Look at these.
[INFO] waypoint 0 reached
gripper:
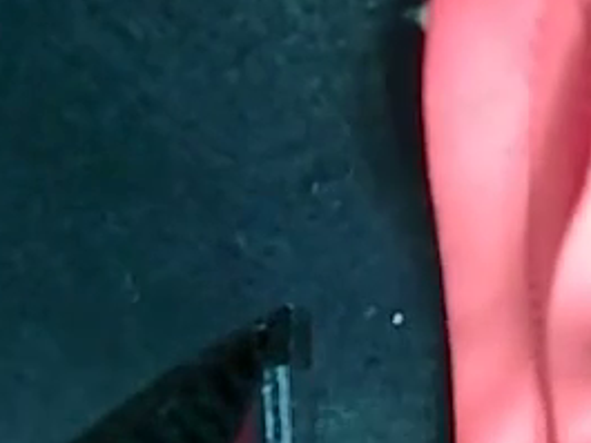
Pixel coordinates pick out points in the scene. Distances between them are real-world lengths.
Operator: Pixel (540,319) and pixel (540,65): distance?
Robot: 4 cm.
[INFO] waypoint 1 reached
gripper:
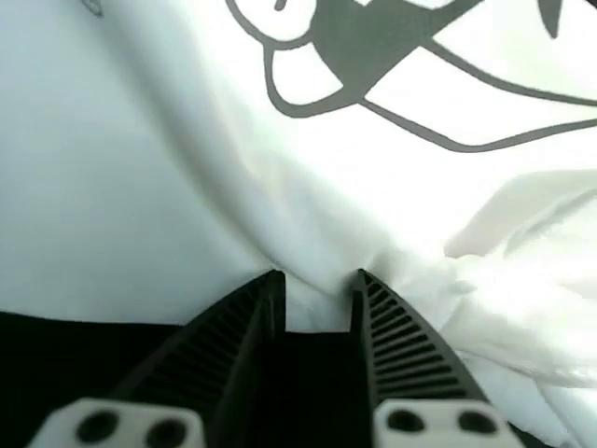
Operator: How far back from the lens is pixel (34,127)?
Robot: 13 cm.
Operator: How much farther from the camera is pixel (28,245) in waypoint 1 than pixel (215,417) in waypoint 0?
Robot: 3 cm.
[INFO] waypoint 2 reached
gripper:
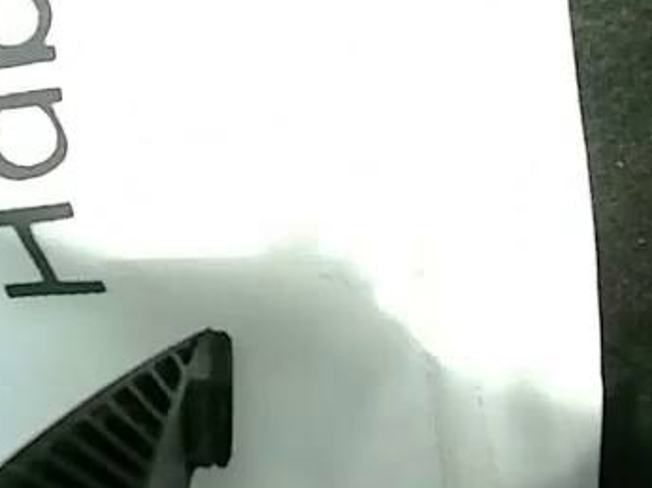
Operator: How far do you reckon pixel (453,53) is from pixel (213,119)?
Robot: 4 cm.
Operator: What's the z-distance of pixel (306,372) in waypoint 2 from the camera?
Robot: 15 cm.
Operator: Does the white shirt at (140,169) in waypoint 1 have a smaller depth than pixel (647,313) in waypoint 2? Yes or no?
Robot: Yes.
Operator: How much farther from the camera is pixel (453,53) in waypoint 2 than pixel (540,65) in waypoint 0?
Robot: 3 cm.
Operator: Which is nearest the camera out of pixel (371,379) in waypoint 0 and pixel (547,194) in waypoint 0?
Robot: Pixel (547,194) in waypoint 0.
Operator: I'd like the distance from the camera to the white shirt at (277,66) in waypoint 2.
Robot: 15 cm.
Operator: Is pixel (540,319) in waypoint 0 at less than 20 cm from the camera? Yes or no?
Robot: Yes.
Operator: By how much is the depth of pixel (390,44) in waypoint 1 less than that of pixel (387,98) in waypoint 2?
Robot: 3 cm.
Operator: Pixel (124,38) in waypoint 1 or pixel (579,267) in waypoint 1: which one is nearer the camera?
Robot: Pixel (124,38) in waypoint 1.
